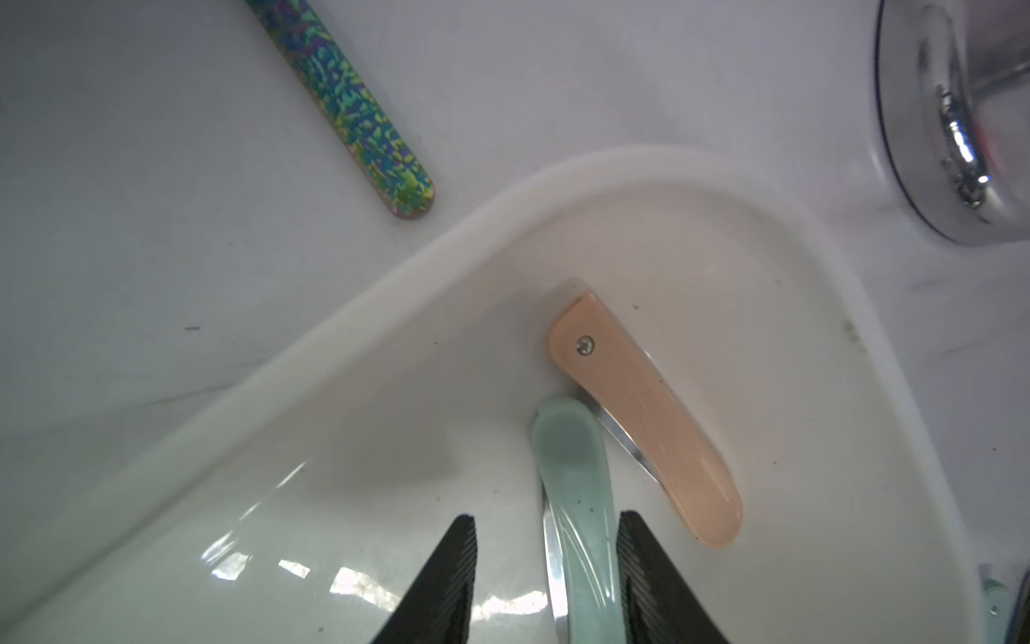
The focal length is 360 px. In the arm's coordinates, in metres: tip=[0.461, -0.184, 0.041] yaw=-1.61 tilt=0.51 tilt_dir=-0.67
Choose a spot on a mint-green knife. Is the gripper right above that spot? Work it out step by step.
Mint-green knife: pixel (580, 502)
Where the gripper would land: (510, 488)
Error right in the image ~ 0.020 m
Error up in the image ~ -0.003 m
Image right, in the arm's axes = (cos(yaw), sin(yaw)) = (cos(-1.61), sin(-1.61)) = (-0.039, -0.999)
Image up, in the arm's axes = (-sin(yaw), cos(yaw)) = (0.999, -0.039)
Move = error right * image right + error up * image up = 0.020 * (-0.039, -0.999) + (-0.003) * (0.999, -0.039) = (-0.004, -0.020) m
New position = tip + move = (0.461, -0.184) + (-0.004, -0.020) = (0.457, -0.204) m
Distance to move = sqrt((-0.004)**2 + (-0.020)**2) = 0.02040 m
Lined up (within 0.02 m)? 0.02040 >= 0.02, so no
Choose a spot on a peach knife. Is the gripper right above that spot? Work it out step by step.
Peach knife: pixel (640, 424)
Where the gripper would land: (510, 488)
Error right in the image ~ 0.042 m
Error up in the image ~ 0.017 m
Image right, in the arm's axes = (cos(yaw), sin(yaw)) = (cos(-1.61), sin(-1.61)) = (-0.039, -0.999)
Image up, in the arm's axes = (-sin(yaw), cos(yaw)) = (0.999, -0.039)
Move = error right * image right + error up * image up = 0.042 * (-0.039, -0.999) + 0.017 * (0.999, -0.039) = (0.015, -0.043) m
New position = tip + move = (0.461, -0.184) + (0.015, -0.043) = (0.476, -0.227) m
Distance to move = sqrt(0.015**2 + (-0.043)**2) = 0.046 m
Lined up (within 0.02 m)? 0.046 >= 0.02, so no
